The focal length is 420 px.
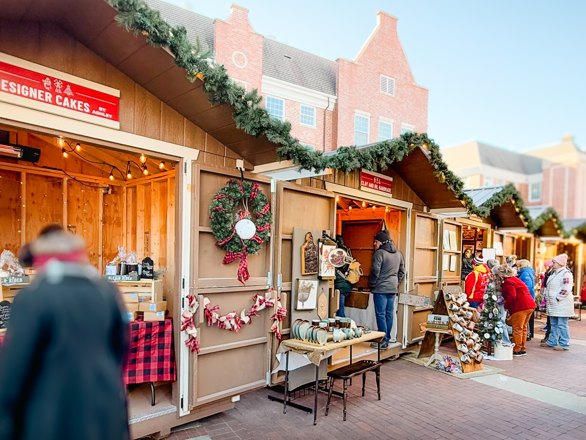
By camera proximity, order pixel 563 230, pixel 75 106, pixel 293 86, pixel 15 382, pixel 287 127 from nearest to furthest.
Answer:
pixel 15 382 → pixel 75 106 → pixel 287 127 → pixel 563 230 → pixel 293 86

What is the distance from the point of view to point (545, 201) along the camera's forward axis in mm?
35256

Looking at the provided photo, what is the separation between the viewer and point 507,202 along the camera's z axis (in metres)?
9.69

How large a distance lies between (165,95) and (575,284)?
51.8 feet

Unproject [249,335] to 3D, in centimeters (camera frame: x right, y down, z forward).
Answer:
(-52, 138, 500)

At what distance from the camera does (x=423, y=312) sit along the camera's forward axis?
8.14m

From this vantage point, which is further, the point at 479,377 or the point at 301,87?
the point at 301,87

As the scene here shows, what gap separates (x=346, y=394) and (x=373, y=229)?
4260 mm

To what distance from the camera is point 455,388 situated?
573 centimetres

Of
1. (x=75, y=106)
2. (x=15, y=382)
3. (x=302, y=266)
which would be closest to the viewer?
(x=15, y=382)

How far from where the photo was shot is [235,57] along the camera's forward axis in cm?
1650

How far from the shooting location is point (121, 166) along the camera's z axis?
236 inches

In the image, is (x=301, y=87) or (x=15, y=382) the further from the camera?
(x=301, y=87)

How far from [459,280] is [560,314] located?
6.72 ft

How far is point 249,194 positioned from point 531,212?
1116 centimetres

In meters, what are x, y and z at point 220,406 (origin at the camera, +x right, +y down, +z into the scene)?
(-0.81, 2.08, 4.70)

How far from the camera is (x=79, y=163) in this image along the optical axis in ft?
19.4

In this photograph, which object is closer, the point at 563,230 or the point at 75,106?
the point at 75,106

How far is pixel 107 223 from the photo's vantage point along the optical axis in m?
6.24

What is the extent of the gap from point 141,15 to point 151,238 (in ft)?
10.4

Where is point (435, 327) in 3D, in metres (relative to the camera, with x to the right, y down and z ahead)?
(2.39, 1.80, 6.93)

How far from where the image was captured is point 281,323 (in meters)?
5.32

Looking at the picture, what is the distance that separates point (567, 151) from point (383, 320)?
3735cm
